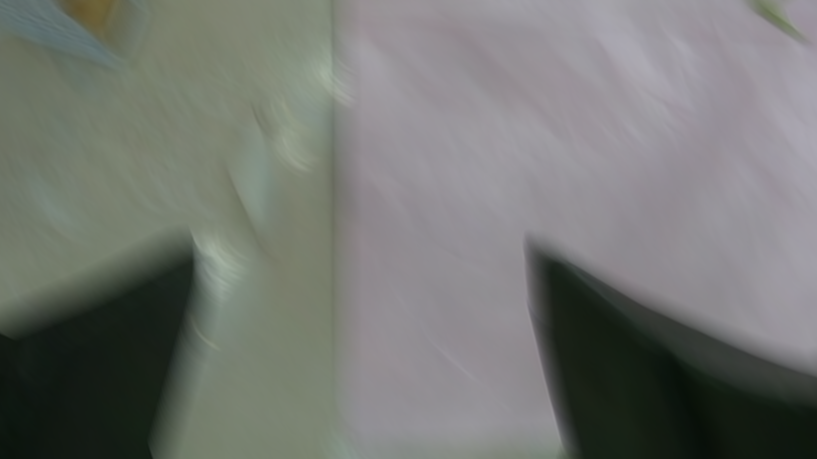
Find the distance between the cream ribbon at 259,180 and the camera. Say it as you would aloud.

Thirty-two centimetres

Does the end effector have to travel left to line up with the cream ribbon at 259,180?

Yes

